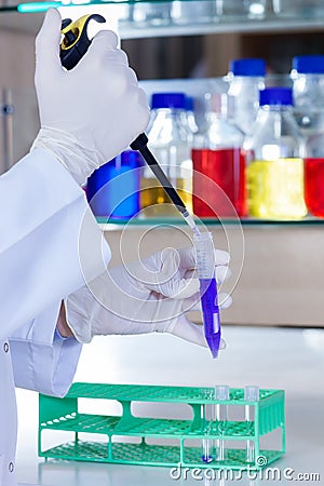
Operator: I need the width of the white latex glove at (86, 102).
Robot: 0.10 m.
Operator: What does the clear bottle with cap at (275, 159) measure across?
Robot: 0.09 m.
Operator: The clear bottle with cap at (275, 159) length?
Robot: 0.21 m.
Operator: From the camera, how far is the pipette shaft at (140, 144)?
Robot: 1.67 m.
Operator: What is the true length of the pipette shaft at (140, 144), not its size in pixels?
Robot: 0.25 m.
